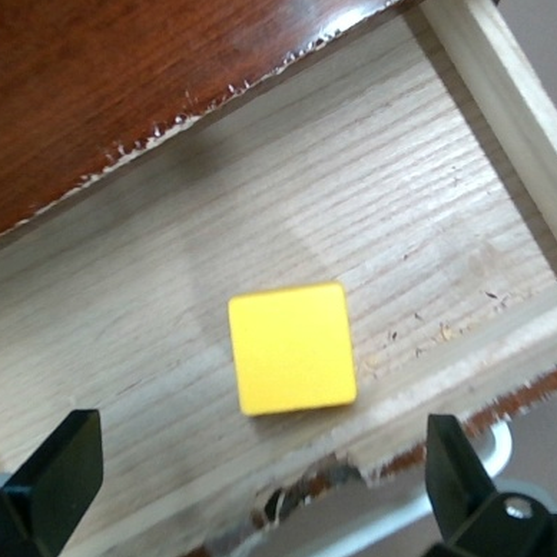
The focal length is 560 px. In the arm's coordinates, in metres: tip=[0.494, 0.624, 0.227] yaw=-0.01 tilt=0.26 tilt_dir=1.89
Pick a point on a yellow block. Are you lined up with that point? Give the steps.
Yellow block: pixel (291, 331)
Where the gripper would land: (292, 391)
Gap right in the picture ≈ 0.000 m
Gap up in the picture ≈ 0.024 m
Picture right, in the arm's axes = (cos(yaw), sin(yaw)) = (cos(-0.01), sin(-0.01)) = (1.000, -0.010)
Picture up, in the arm's axes = (-sin(yaw), cos(yaw)) = (0.010, 1.000)
Move = gap right × picture right + gap up × picture up = 0.000 × (1.000, -0.010) + 0.024 × (0.010, 1.000) = (0.000, 0.024) m
Target = tip + move = (0.494, 0.624) + (0.000, 0.024) = (0.494, 0.648) m
Distance to move = √(0.000² + 0.024²) = 0.024 m
Lined up (within 0.02 m)? 0.024 ≥ 0.02, so no
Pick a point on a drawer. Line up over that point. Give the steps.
Drawer: pixel (411, 169)
Where the gripper would land: (292, 391)
Gap right in the picture ≈ 0.057 m
Gap up in the picture ≈ 0.101 m
Picture right, in the arm's axes = (cos(yaw), sin(yaw)) = (cos(-0.01), sin(-0.01)) = (1.000, -0.010)
Picture up, in the arm's axes = (-sin(yaw), cos(yaw)) = (0.010, 1.000)
Move = gap right × picture right + gap up × picture up = 0.057 × (1.000, -0.010) + 0.101 × (0.010, 1.000) = (0.058, 0.100) m
Target = tip + move = (0.494, 0.624) + (0.058, 0.100) = (0.552, 0.724) m
Distance to move = √(0.058² + 0.100²) = 0.116 m
Already lined up (within 0.02 m)? 0.116 ≥ 0.02, so no
